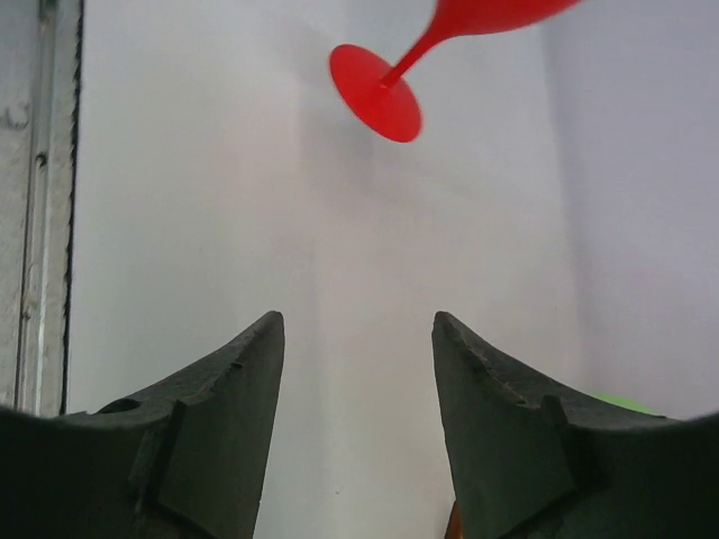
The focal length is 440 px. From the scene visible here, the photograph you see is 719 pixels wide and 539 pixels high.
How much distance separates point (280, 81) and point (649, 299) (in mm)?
632

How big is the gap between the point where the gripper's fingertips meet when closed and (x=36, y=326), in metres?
0.172

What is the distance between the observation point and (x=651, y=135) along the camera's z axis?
68.3 centimetres

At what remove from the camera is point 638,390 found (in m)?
0.673

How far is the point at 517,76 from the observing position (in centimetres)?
68.7

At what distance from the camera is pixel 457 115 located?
0.536 meters

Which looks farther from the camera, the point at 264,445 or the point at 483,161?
the point at 483,161

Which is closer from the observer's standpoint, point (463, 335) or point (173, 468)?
point (173, 468)

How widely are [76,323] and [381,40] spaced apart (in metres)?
0.382

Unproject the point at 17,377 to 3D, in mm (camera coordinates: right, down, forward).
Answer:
(-164, 52, 206)

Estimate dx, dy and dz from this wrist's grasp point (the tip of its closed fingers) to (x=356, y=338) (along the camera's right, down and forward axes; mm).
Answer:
(-3, 41, 217)

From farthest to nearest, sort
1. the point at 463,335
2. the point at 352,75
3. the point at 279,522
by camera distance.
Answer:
the point at 279,522 → the point at 352,75 → the point at 463,335

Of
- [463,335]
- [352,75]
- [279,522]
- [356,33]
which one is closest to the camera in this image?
[463,335]

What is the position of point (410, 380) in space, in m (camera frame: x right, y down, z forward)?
(0.044, 0.103, 0.408)

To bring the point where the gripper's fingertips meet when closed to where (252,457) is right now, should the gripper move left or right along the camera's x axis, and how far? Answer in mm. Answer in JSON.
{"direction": "left", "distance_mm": 24}

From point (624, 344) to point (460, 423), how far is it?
704 millimetres

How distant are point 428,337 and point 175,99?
0.299 metres

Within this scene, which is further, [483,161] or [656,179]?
[656,179]

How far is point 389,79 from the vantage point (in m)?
0.279

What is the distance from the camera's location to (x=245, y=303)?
298 millimetres

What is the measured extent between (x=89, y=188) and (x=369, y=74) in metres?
0.178

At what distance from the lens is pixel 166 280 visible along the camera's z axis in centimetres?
26.2

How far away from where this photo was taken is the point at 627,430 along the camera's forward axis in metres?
0.042

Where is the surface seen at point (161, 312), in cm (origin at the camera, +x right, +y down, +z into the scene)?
(-11.9, 2.6, 25.8)

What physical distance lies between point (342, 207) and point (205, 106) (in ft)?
0.436

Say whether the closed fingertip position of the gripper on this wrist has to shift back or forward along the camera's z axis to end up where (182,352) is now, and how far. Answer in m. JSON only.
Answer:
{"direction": "forward", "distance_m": 0.114}

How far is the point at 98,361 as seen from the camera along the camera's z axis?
0.231m
